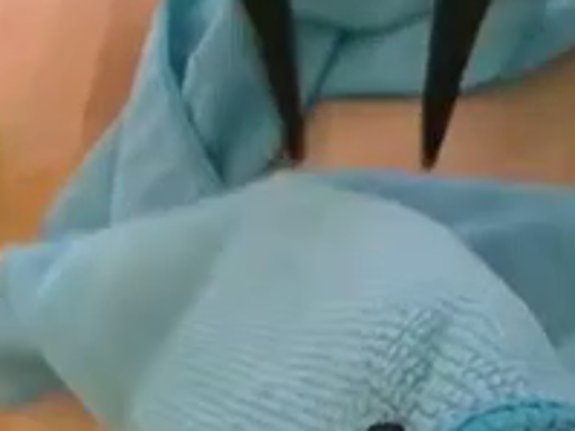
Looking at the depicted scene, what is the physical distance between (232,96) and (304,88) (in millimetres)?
32

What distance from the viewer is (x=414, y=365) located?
0.356ft

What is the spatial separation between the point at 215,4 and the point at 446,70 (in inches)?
7.28

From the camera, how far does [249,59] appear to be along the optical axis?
0.394 m

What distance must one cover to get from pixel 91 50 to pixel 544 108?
0.868 feet

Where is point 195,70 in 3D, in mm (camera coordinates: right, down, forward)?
(-38, -59, 397)

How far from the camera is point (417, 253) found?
133 millimetres

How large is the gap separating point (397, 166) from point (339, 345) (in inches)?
9.39

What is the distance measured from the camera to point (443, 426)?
0.304 feet

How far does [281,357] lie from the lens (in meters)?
0.134

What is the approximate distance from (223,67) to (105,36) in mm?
142

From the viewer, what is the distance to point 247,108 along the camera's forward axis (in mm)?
389

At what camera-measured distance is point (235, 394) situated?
0.140 m

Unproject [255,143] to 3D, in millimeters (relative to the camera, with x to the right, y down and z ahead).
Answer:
(-13, -28, 385)

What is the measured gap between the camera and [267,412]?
0.130m

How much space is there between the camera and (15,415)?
388mm

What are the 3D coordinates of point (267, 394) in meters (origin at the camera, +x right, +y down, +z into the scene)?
(-0.003, 0.026, 0.132)

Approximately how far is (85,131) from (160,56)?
7.8 centimetres
